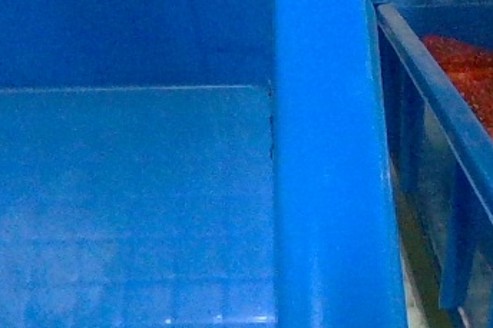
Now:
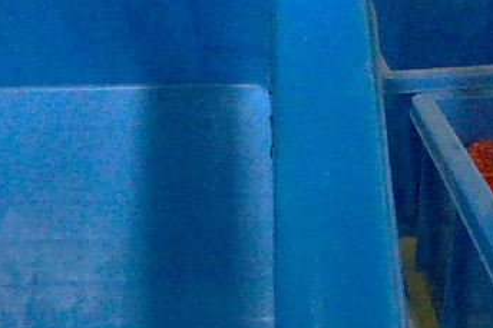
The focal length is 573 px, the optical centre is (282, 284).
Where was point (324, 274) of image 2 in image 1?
moved
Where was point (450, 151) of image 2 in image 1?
[401, 28]
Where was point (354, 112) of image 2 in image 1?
moved
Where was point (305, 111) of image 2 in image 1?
moved
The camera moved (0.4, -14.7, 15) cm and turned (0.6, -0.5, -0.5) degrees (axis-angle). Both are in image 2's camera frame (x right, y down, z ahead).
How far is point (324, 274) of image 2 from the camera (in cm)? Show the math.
Same point in image 1: it moved, so can't triangulate
Depth by eye ≈ 7.7 cm
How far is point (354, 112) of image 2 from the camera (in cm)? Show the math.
Same point in image 1: it moved, so can't triangulate
Depth by eye ≈ 8.6 cm
